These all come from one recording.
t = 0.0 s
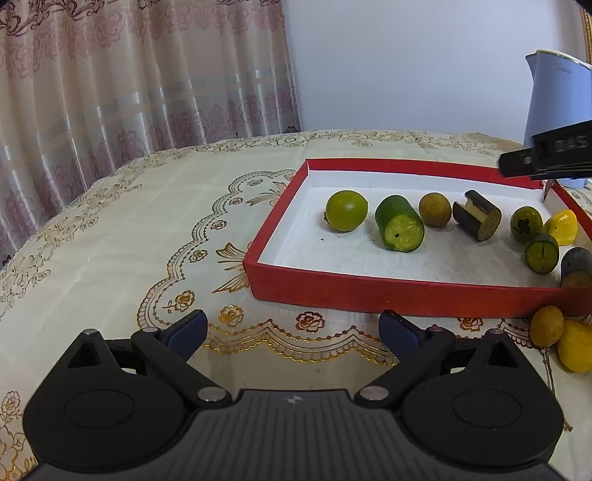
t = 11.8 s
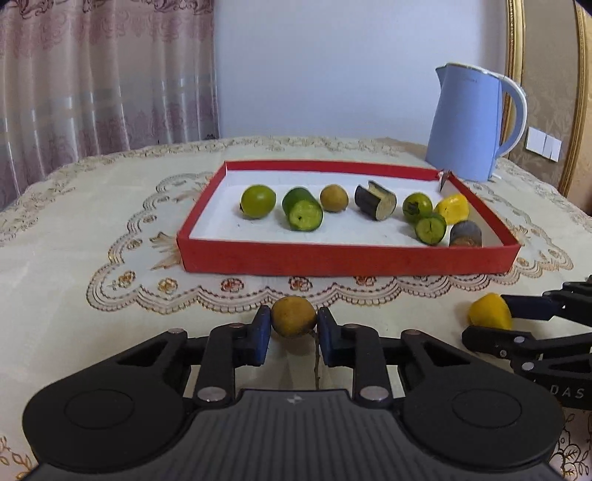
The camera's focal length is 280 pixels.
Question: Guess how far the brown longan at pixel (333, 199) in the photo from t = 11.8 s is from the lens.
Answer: It's about 28.7 cm away.

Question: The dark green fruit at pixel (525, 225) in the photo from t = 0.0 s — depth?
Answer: That's 17.8 cm.

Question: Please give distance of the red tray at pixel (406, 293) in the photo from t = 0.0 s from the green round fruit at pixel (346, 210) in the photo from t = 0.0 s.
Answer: roughly 9.5 cm

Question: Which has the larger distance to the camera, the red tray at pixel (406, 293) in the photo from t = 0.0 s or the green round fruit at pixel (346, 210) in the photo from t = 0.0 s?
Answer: The green round fruit is deeper.

